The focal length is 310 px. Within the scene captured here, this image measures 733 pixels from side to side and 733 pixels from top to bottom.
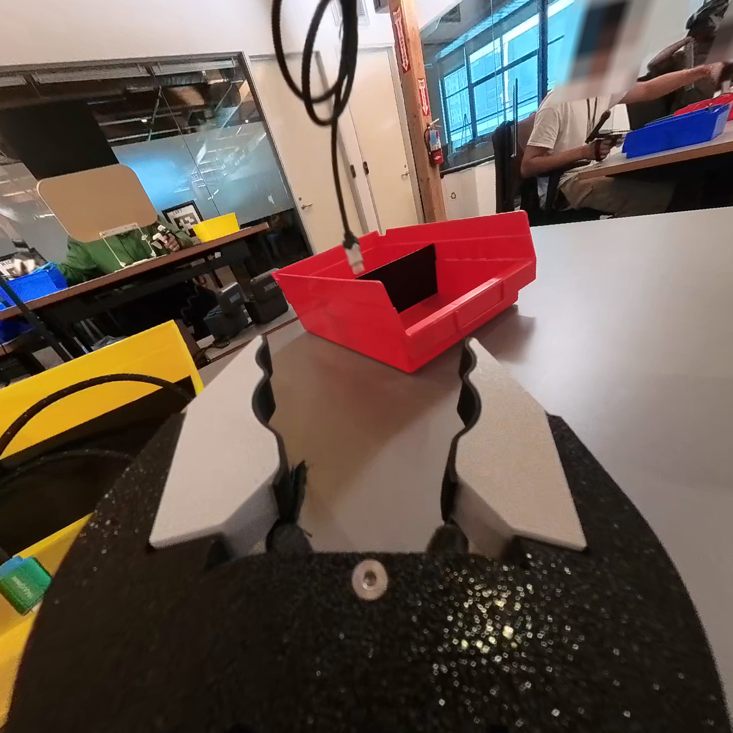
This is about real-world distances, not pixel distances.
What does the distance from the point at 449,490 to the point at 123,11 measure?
14.895 feet

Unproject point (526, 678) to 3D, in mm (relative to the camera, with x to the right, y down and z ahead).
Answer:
(21, 41, 40)

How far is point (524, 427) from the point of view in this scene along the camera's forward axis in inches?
3.31

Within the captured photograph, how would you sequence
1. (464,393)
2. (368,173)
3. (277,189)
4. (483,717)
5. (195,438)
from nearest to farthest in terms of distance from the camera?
(483,717), (195,438), (464,393), (277,189), (368,173)

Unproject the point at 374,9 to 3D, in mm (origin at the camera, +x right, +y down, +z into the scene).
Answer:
(99, -4531, 3902)

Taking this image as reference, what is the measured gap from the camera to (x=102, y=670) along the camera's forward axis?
0.043m

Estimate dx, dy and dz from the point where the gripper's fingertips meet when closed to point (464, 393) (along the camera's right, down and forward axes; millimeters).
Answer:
(32, 24, -49)

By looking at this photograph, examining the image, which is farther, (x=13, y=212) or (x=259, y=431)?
(x=13, y=212)

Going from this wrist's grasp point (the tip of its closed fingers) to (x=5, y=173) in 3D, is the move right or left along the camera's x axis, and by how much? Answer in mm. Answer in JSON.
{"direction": "left", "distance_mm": 2955}

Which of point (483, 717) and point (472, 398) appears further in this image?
point (472, 398)

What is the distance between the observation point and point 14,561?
0.193 m

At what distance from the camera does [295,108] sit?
3.680m

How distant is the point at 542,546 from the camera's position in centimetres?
5.8

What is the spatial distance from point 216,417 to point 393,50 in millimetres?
6076

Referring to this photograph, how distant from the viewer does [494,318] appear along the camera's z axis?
1.208 feet

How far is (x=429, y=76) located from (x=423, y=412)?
6357 millimetres

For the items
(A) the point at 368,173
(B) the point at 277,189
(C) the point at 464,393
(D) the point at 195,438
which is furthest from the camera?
(A) the point at 368,173

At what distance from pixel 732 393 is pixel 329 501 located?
26.8 centimetres

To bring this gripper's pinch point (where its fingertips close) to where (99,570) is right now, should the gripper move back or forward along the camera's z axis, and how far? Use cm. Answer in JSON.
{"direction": "back", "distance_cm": 9.8}

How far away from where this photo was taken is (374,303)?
280 mm

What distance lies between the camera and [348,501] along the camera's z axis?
20.6 centimetres

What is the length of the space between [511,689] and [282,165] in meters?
4.516

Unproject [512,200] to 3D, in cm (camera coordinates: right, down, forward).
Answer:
(91.8, -104.5, 193.8)

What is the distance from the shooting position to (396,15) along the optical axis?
111.48 inches

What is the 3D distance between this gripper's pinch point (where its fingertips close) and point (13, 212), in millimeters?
4061

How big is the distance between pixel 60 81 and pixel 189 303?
9.424 feet

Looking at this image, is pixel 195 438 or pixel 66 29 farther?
pixel 66 29
